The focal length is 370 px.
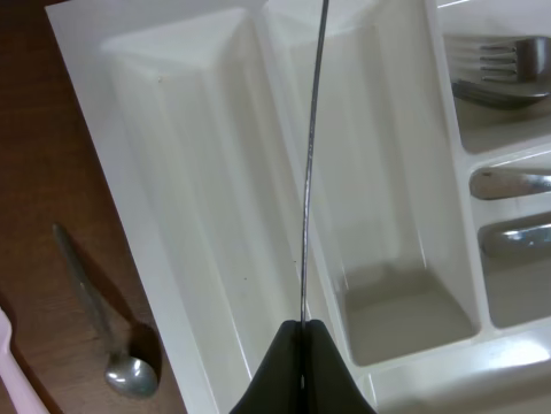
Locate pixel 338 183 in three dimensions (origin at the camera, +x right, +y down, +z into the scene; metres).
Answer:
(0.040, -0.015, 0.237)

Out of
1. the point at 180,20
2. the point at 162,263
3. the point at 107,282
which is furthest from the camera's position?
the point at 107,282

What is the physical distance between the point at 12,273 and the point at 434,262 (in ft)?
0.899

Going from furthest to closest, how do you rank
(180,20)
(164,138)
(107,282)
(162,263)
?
(107,282) → (164,138) → (162,263) → (180,20)

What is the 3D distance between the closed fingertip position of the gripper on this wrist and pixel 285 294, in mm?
158

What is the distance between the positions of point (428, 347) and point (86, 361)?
22.5 cm

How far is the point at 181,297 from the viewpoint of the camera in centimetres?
20.6

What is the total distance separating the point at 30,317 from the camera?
259 millimetres

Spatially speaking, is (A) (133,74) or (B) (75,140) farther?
(B) (75,140)

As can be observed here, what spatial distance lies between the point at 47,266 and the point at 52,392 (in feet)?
0.297

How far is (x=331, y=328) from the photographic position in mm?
208

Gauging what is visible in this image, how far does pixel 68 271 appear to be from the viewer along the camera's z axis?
25.3 cm

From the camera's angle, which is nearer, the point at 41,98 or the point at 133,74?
the point at 133,74

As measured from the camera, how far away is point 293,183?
22.9cm

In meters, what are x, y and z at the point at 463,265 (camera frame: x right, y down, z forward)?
(0.107, 0.033, 0.204)

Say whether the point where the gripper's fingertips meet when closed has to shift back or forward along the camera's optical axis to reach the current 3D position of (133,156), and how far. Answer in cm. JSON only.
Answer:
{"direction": "forward", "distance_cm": 9.8}

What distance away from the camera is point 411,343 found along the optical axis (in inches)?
8.33

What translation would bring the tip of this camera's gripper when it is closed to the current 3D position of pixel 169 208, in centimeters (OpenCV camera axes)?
(-6.6, -3.3, 11.9)

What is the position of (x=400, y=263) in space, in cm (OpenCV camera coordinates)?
(8.4, 3.8, 24.5)

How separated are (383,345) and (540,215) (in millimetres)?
139

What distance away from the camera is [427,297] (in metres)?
0.233

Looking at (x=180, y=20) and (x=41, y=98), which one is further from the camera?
(x=41, y=98)

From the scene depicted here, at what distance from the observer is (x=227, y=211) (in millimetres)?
243

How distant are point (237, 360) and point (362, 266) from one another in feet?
0.352

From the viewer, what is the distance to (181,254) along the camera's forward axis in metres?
0.218

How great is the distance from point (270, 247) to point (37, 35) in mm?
188

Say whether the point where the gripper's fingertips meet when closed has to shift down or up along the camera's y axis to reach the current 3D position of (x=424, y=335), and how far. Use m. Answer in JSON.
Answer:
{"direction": "down", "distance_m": 0.042}
